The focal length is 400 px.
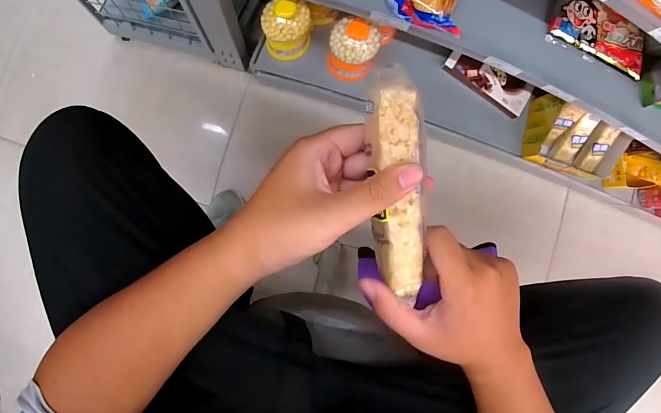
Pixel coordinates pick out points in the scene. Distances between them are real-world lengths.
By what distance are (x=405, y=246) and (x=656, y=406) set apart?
4.422 ft

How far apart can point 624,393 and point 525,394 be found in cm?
16.6

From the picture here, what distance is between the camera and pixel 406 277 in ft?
0.940

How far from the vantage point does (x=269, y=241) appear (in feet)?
0.837

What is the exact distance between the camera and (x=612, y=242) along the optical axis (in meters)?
0.880

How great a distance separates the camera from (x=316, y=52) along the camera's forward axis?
733mm

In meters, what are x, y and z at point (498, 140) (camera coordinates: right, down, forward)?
(0.334, -0.136, 0.747)

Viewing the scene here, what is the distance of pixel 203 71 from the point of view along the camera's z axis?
2.648ft

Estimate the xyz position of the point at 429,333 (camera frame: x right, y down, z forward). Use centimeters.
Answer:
(7.4, 9.9, 29.3)

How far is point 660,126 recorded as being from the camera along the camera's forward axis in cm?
50.2

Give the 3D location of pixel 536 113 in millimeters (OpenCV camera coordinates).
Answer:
(410, -196, 719)

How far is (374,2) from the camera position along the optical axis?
47.4 centimetres

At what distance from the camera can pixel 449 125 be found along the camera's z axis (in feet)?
2.512

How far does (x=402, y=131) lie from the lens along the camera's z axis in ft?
0.811
